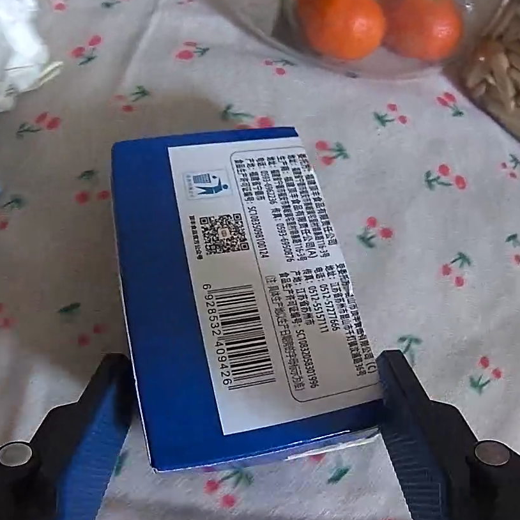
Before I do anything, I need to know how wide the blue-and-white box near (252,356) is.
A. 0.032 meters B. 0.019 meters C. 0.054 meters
C
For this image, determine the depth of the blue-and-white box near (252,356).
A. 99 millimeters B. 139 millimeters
A
